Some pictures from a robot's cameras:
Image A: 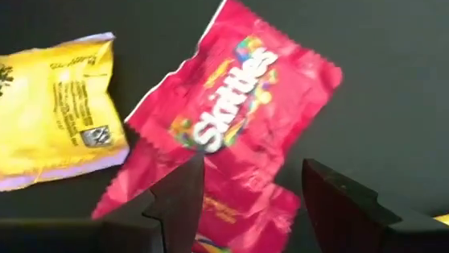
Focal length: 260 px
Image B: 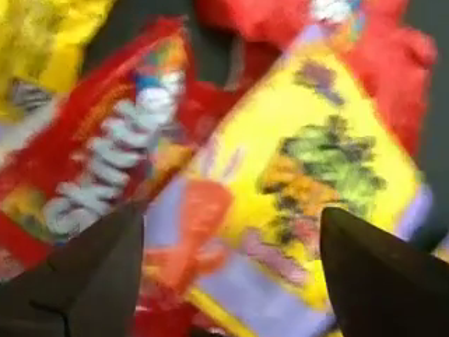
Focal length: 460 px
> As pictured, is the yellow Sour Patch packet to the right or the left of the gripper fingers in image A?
left
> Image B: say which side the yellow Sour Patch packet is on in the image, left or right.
right
